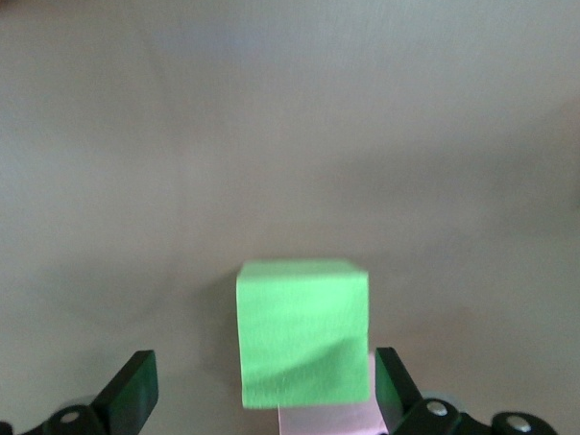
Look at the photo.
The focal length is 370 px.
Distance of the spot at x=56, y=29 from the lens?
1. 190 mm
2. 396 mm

1

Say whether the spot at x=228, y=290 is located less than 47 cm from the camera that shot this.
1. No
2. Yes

2

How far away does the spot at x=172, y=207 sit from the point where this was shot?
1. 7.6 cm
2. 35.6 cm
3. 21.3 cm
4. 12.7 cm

3

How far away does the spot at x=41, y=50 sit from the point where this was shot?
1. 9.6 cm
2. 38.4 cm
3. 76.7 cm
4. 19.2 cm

4

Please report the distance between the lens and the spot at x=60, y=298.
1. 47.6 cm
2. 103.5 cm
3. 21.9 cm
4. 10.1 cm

3

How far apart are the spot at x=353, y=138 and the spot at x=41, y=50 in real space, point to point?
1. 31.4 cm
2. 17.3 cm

2

